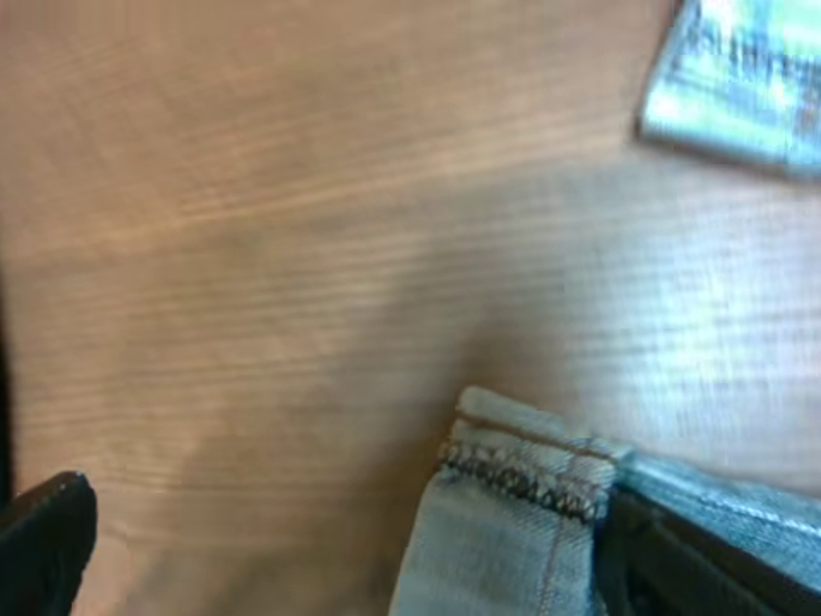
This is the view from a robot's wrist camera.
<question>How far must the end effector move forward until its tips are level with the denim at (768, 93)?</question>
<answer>57 mm.</answer>
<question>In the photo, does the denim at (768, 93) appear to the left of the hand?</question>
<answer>No.</answer>
